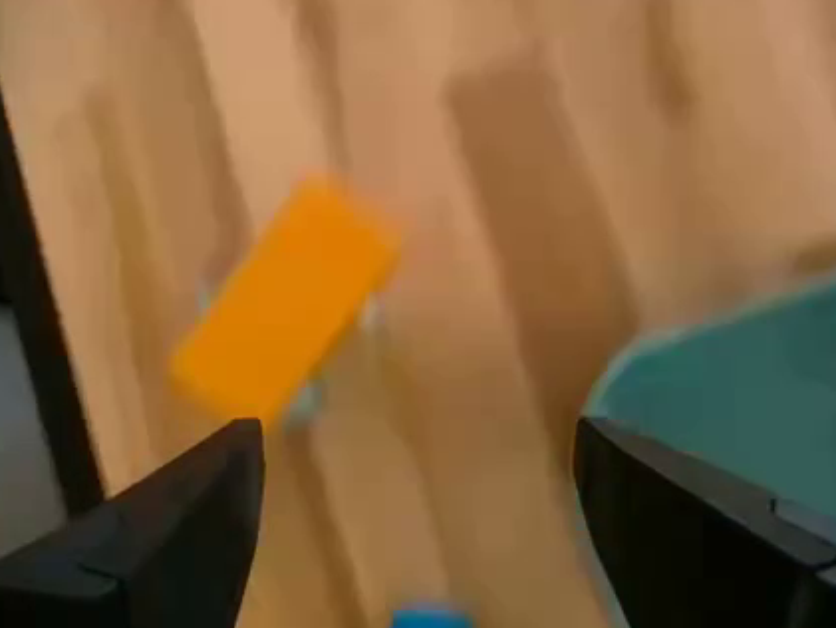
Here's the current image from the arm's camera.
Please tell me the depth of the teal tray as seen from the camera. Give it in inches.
8.9 in

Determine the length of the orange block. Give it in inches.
2.5 in

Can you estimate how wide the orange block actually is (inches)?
1.2 in

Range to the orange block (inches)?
6.1 in

